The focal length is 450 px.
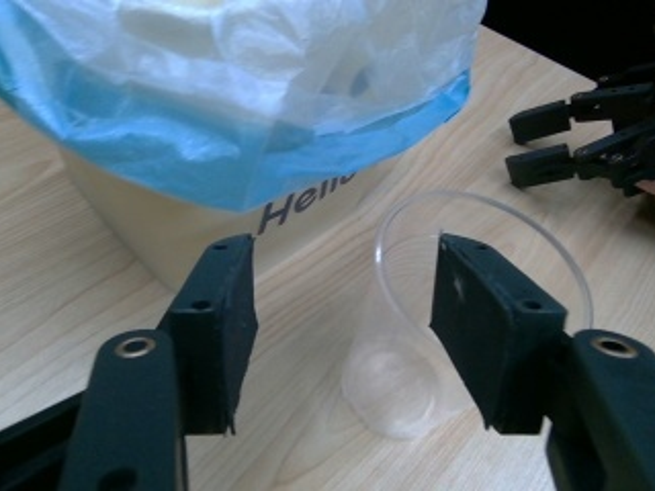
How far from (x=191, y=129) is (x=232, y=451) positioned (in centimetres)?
13.3

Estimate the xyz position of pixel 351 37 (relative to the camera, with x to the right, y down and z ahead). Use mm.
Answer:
(7, -63, 136)

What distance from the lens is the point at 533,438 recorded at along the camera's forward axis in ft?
0.686

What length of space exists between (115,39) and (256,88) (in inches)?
1.42

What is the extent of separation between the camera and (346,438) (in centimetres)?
19.2

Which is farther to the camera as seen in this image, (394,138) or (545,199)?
(545,199)

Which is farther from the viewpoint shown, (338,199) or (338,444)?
(338,199)

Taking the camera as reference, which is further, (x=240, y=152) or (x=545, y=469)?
(x=545, y=469)

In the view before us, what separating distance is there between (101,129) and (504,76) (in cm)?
41.6

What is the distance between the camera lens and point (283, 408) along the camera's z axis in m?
0.195

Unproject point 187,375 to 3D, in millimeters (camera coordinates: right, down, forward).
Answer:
(-24, 22, 74)

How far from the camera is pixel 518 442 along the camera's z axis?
0.677 feet

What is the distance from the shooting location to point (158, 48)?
4.22 inches

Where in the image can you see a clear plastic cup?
[439,359]

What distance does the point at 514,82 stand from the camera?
428mm

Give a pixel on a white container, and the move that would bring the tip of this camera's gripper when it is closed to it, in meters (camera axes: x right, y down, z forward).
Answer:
[164,219], offset (-0.069, -0.018, 0.062)

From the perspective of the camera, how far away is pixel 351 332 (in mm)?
226

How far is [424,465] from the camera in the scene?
19.2 cm
